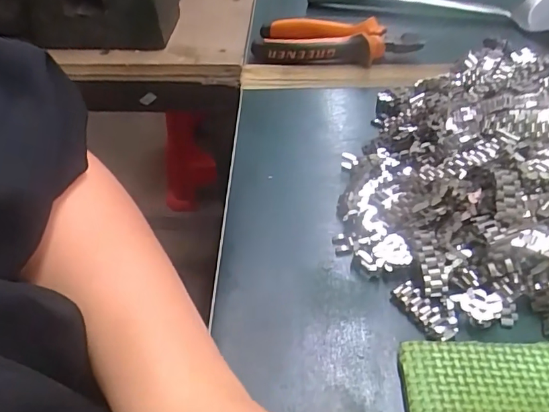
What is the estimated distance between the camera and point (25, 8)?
0.509 meters

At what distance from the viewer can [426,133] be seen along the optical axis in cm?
33.4

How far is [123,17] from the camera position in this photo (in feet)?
1.581

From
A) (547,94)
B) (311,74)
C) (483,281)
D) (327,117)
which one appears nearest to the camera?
(483,281)

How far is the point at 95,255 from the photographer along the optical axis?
0.714 ft

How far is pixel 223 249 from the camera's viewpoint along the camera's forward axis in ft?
0.977

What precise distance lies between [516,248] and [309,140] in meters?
0.172

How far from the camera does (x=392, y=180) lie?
32.2cm

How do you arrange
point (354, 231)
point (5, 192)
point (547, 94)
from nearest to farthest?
point (5, 192) → point (354, 231) → point (547, 94)

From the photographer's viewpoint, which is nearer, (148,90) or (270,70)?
(270,70)

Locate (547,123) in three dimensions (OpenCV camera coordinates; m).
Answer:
(0.177, -0.054, 0.312)

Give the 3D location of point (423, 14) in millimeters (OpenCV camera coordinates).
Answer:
(157, -202, 507)

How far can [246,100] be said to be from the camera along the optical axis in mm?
419

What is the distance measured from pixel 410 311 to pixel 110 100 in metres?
0.396

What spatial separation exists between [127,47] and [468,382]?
0.444m

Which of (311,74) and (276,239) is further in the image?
(311,74)

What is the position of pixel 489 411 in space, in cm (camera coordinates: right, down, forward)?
(9.7, 9.3, 21.7)

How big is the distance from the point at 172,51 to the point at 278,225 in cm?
30.0

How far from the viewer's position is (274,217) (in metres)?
0.316

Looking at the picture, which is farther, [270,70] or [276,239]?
[270,70]

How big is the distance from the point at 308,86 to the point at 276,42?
5.4 centimetres

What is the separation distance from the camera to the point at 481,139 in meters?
0.313

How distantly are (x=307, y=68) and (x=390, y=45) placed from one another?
76 millimetres
